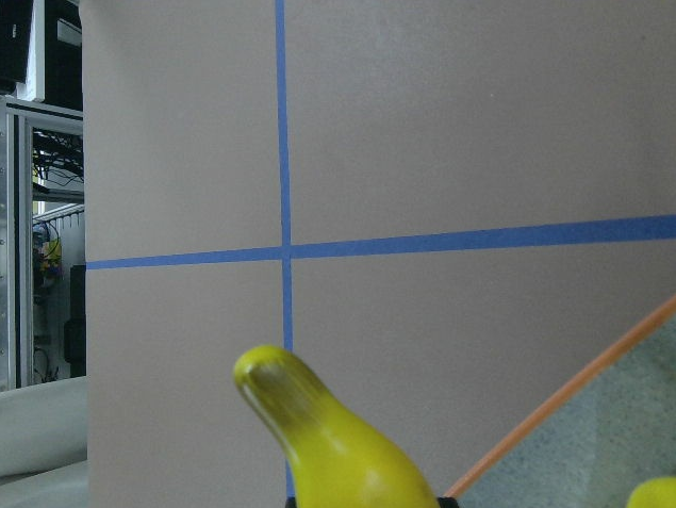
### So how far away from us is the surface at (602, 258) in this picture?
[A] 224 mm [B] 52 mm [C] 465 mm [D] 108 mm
A

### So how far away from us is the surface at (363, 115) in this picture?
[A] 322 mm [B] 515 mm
A

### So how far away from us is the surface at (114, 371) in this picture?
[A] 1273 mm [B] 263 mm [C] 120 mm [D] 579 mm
D

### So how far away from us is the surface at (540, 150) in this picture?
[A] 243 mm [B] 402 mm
A

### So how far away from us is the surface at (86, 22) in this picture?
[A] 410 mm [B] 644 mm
B

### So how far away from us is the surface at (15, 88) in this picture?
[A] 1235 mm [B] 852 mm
A

